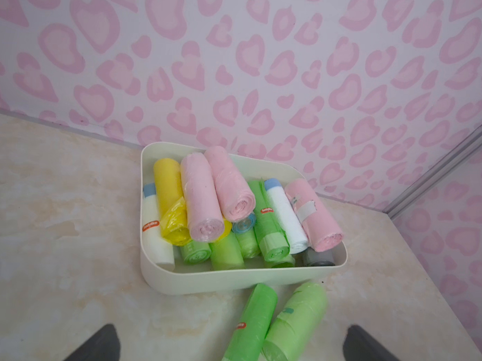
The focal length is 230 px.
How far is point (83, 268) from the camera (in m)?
0.32
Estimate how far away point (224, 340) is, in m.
0.32
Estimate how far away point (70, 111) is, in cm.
47.5
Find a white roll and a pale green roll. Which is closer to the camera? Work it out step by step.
White roll: at (296, 237), depth ≈ 38.8 cm
Pale green roll: at (296, 322), depth ≈ 32.6 cm
Comparison: 32.6 < 38.8
Closer to the camera: pale green roll
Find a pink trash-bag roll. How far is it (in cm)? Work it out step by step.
Location: (322, 228)
Edge pixels: (297, 179), (331, 248)
Span in pixels = sqrt((331 - 297)^2 + (248 - 179)^2) = 77 px
Physical span ≈ 13.5 cm
Distance from the camera = focal length * physical span / span in pixels = 230 * 13.5 / 77 = 40.3 cm
